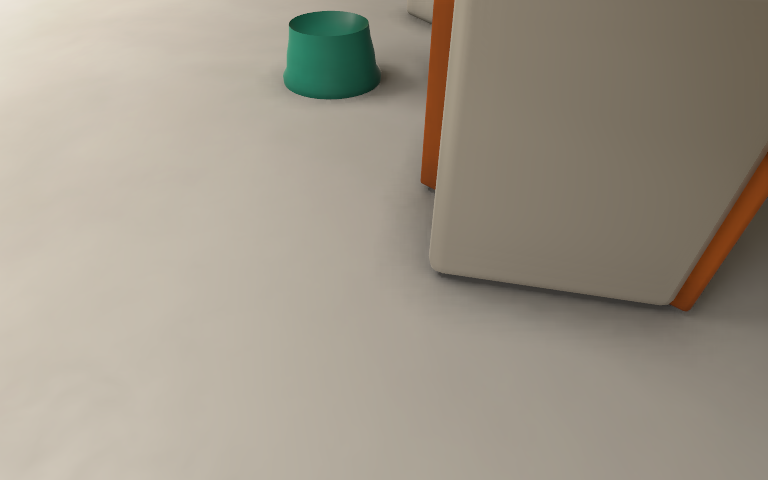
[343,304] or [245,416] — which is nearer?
[245,416]

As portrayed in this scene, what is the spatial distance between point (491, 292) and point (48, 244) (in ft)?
0.983

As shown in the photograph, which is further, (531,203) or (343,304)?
(343,304)

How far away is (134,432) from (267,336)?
77mm

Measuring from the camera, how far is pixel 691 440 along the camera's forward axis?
22.3 cm

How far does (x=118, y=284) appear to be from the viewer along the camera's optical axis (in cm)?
29.4

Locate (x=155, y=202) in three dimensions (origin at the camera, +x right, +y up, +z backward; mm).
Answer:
(-174, 29, -358)

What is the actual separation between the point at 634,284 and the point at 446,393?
0.128 metres

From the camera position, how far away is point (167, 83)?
520mm

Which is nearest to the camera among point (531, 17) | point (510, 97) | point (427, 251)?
point (531, 17)

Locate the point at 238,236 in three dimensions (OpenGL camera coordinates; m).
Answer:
(-0.102, 0.002, -0.329)

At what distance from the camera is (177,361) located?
0.830 feet

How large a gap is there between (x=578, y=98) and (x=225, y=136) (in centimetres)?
32.6

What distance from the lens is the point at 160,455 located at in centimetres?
21.5

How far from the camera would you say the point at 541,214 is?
0.252 meters

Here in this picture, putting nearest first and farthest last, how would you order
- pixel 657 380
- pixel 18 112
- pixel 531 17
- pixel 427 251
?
pixel 531 17
pixel 657 380
pixel 427 251
pixel 18 112

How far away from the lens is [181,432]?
224 millimetres

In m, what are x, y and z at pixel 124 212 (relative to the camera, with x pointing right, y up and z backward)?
(-0.193, 0.020, -0.348)

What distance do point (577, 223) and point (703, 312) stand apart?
107 mm

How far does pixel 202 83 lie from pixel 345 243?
0.316m

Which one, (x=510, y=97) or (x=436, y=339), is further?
(x=436, y=339)

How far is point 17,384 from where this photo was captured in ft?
0.793

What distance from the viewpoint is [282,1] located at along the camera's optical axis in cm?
76.1
